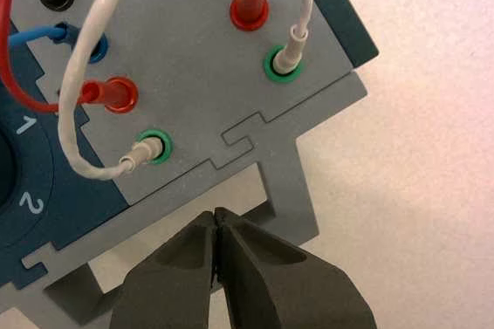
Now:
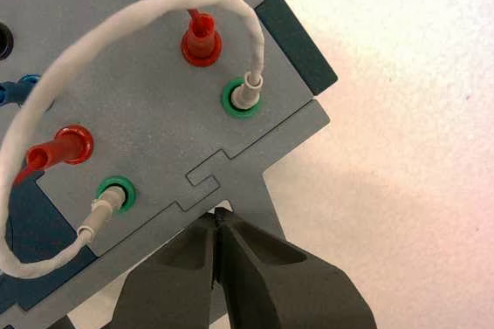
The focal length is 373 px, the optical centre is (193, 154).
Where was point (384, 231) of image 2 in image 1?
[475, 111]
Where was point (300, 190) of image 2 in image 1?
[386, 68]
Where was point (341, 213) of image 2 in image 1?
[429, 91]
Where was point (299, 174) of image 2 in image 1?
[385, 51]
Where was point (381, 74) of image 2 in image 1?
out of view
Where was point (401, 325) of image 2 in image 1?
out of view
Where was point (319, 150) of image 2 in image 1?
[405, 25]
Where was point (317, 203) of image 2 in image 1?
[403, 81]
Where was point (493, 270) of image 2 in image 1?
out of view
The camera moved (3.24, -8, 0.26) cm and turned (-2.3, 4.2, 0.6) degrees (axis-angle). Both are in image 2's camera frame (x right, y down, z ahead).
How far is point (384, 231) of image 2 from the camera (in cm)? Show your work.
Match in image 1: (475, 111)
Lens distortion: small
Without the rotation = (475, 111) rotated by (2.3, -4.2, -0.6) degrees = (435, 96)
Shift in y = 96 - 231 = -135 px
Pixels from centre = 96 - 154 = -58 px
Depth = (focal length × move down - pixels from centre × move ahead) / shift = (373 × (-8) - (-58) × 0.26) / (-135) = (-2984 - (-15.08)) / (-135) = -2968.92 / (-135) = 22.0 cm
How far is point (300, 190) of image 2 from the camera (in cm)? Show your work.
Match in image 1: (386, 68)
Lens distortion: small
Without the rotation = (386, 68) rotated by (2.3, -4.2, -0.6) degrees = (353, 53)
Shift in y = 53 - 190 = -137 px
Pixels from centre = 53 - 154 = -101 px
Depth = (focal length × move down - pixels from centre × move ahead) / shift = (373 × (-8) - (-101) × 0.26) / (-137) = (-2984 - (-26.26)) / (-137) = -2957.74 / (-137) = 21.6 cm
